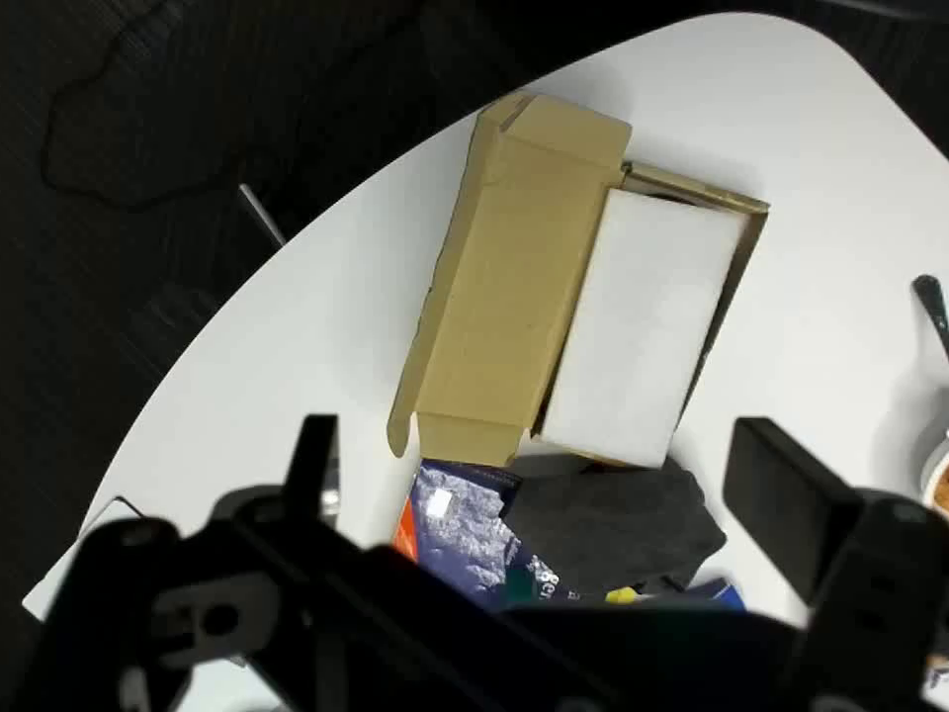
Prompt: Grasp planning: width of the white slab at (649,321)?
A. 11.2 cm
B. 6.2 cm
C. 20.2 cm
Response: A

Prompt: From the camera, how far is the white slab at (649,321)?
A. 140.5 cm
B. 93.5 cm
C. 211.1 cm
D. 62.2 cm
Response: D

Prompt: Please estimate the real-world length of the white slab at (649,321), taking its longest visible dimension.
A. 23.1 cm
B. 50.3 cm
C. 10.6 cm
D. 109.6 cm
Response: A

